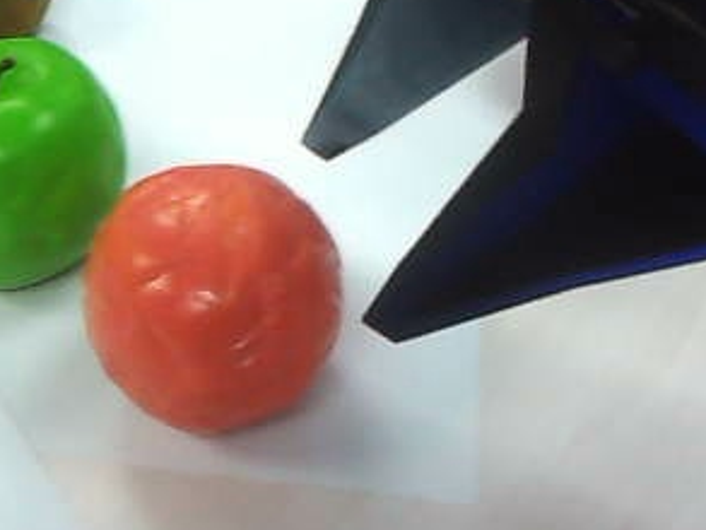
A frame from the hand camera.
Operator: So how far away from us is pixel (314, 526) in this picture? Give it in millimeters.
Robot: ~307 millimeters
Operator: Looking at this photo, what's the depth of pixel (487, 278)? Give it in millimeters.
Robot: ~219 millimeters
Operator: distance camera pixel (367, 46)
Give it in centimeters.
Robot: ~27.9 centimeters
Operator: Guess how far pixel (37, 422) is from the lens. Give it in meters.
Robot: ~0.330 meters
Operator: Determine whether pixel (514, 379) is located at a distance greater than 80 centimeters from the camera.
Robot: no
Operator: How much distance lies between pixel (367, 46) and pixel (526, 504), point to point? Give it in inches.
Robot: ~5.2 inches
